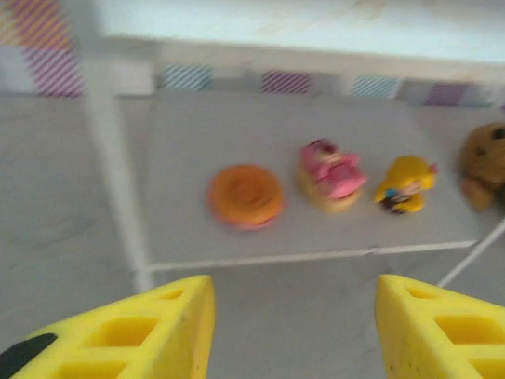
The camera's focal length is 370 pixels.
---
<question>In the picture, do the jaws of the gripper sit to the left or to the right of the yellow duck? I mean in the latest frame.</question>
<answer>Left</answer>
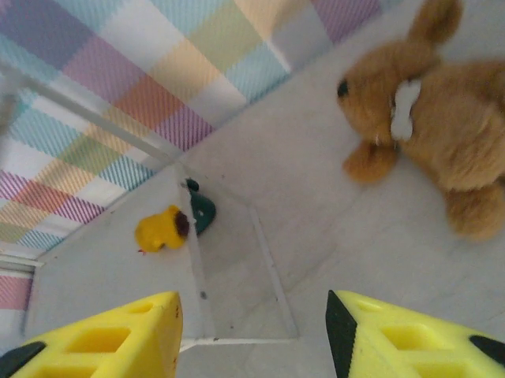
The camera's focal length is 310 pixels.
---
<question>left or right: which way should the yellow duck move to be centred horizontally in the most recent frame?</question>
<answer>Right</answer>
